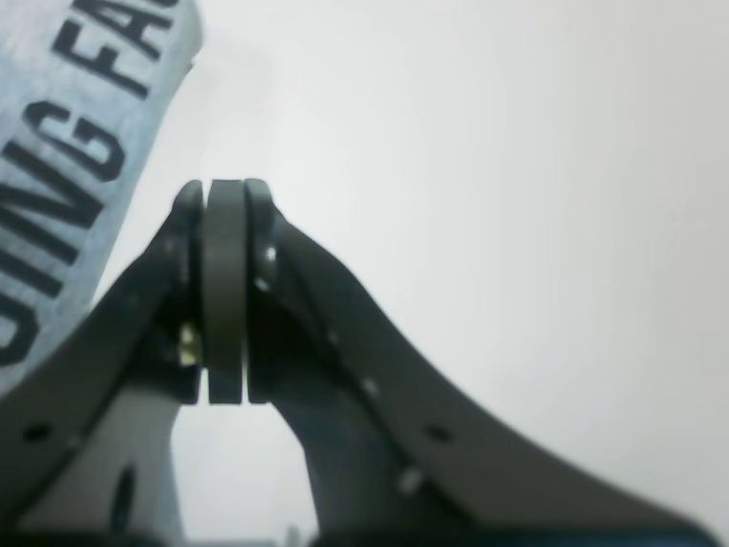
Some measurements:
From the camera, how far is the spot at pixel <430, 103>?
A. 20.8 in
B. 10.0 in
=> B.
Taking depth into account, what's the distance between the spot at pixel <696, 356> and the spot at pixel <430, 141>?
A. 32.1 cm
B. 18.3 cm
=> B.
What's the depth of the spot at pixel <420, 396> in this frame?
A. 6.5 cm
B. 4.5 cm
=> A.
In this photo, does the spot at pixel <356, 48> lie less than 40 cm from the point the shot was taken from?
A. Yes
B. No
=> A.
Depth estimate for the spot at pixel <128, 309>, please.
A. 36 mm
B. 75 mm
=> B.
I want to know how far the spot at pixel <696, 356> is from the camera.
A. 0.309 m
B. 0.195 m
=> A.
